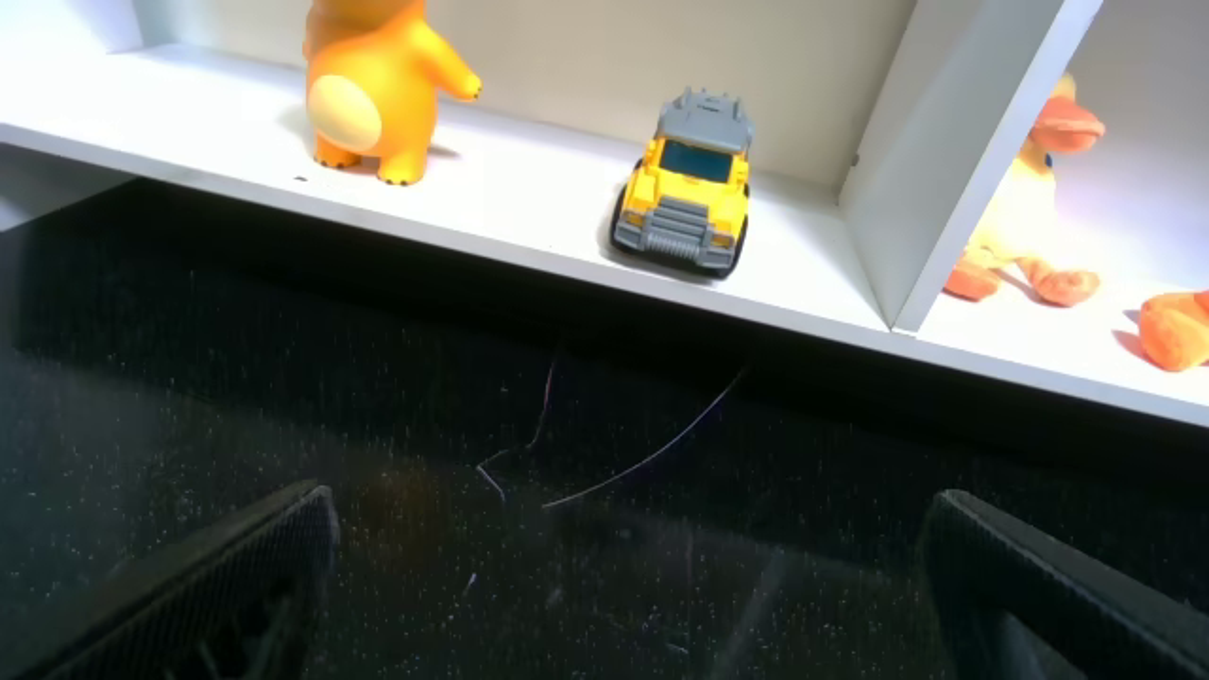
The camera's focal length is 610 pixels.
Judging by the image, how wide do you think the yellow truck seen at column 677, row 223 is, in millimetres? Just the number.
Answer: 52
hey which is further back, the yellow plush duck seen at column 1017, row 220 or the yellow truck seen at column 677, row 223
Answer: yellow plush duck
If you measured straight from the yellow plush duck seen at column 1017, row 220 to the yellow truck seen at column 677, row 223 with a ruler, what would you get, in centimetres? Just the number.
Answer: 20.5
